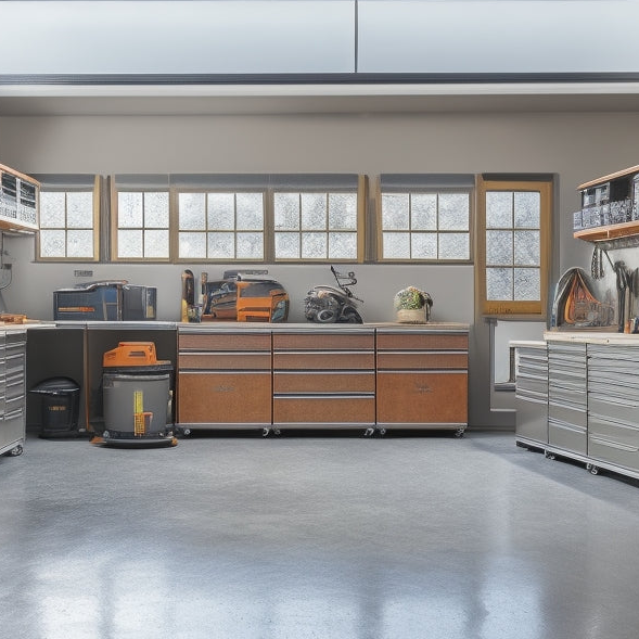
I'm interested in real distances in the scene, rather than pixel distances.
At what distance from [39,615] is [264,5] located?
6235 mm

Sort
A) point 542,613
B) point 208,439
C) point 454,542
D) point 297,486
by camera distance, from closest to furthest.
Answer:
1. point 542,613
2. point 454,542
3. point 297,486
4. point 208,439

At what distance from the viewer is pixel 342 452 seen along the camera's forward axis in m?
6.36

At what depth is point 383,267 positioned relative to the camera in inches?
307

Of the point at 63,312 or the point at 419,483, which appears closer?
the point at 419,483

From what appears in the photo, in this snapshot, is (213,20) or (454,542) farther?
(213,20)

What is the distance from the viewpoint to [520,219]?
310 inches

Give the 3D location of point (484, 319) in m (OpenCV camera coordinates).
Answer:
(1.63, 0.00, 7.83)

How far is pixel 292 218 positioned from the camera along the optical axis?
7784 mm

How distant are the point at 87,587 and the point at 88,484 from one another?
81.1 inches

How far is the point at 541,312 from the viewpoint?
7.84 meters

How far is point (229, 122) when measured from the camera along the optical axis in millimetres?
7723

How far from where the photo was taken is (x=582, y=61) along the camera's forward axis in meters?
7.53

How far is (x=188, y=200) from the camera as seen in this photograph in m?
7.73

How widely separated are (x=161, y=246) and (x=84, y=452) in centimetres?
235

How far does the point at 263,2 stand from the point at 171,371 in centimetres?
362

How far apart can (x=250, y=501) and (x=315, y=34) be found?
4832 millimetres

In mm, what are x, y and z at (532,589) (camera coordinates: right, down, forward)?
(831, 1057, 3112)

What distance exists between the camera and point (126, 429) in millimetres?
6473

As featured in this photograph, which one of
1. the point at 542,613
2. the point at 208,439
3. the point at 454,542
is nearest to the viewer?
the point at 542,613

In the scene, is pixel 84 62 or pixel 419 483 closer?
pixel 419 483

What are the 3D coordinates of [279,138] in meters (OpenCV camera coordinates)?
(-0.40, -1.80, 7.75)

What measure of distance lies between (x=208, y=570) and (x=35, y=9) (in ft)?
20.3
